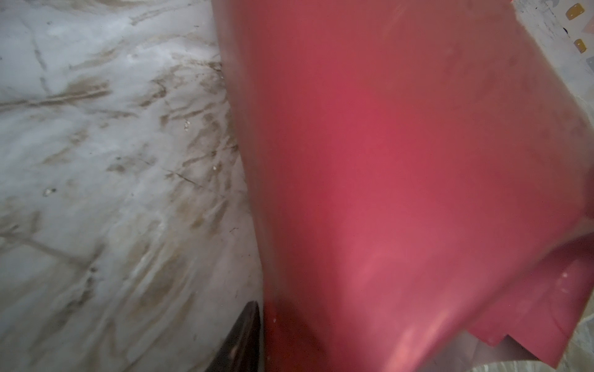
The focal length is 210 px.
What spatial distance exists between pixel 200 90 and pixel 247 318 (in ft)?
0.39

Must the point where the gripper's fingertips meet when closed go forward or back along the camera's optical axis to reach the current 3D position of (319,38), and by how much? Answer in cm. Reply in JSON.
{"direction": "back", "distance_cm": 1.9}

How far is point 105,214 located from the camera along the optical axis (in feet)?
0.31

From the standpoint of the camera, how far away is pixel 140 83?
0.381 feet

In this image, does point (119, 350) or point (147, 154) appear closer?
point (119, 350)

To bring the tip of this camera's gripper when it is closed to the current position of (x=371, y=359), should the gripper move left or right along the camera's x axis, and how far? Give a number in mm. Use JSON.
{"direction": "right", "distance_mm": 23}

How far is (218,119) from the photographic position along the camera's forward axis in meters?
0.12

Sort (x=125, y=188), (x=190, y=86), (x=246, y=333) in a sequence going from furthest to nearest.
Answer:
(x=190, y=86), (x=125, y=188), (x=246, y=333)

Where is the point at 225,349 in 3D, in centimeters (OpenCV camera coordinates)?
(-2.2, 4.5, 6.6)

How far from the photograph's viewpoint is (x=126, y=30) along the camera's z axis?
4.83 inches

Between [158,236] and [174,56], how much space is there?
0.10 m

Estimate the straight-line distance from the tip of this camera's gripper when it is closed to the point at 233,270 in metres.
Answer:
0.03

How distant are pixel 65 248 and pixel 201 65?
11.3 centimetres

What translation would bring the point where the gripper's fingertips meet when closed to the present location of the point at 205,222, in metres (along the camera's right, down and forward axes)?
(-0.044, -0.039, 0.011)

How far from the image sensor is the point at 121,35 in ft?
0.40

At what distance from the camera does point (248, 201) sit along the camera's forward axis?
11.4 cm

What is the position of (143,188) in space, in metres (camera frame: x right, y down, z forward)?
(-0.073, -0.004, 0.102)

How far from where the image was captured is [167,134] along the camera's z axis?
11.2 cm

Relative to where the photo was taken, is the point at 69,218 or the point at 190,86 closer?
the point at 69,218

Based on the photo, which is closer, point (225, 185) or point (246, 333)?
point (246, 333)

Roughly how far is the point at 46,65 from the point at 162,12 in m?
0.07

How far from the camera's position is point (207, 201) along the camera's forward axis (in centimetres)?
10.8

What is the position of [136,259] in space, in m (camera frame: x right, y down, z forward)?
(-0.070, 0.026, 0.093)

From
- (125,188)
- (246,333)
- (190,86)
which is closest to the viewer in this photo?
(246,333)

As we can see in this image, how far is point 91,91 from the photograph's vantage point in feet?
0.35

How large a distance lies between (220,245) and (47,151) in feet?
0.29

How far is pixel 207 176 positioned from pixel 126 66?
0.246 feet
